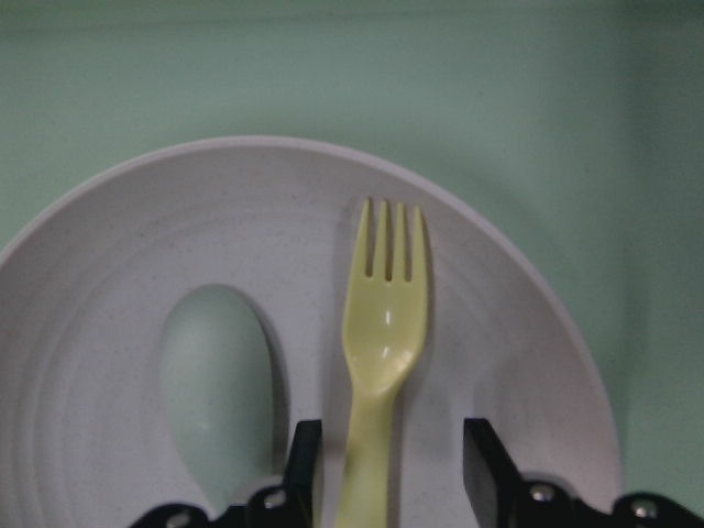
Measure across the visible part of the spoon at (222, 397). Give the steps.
Physical size ~ 3.5 cm
Edges: (161, 400), (273, 396)
Size in pixels = sqrt((273 - 161)**2 + (400 - 396)**2) = 112 px
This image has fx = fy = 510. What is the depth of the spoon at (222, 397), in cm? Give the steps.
Depth = focal length * physical size / size in pixels = 510 * 3.5 / 112 = 15.9 cm
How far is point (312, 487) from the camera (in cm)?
13.6
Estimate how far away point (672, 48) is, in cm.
15.7
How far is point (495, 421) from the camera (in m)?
0.157
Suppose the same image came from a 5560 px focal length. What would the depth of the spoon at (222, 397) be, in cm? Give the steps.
Depth = focal length * physical size / size in pixels = 5560 * 3.5 / 112 = 173.8 cm
